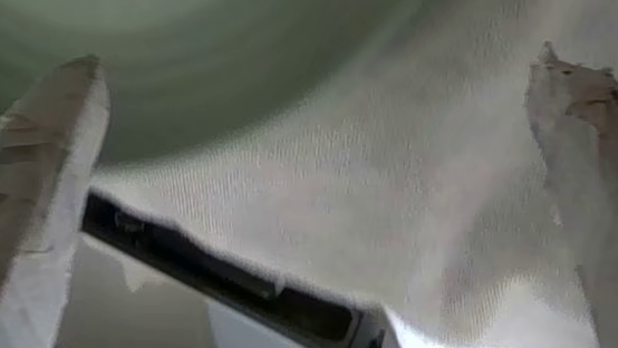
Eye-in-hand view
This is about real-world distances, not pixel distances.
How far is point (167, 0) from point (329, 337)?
35.1 cm
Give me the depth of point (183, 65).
15.8 cm
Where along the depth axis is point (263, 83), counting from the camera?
15.2 cm
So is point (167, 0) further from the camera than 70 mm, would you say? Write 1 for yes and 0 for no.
1
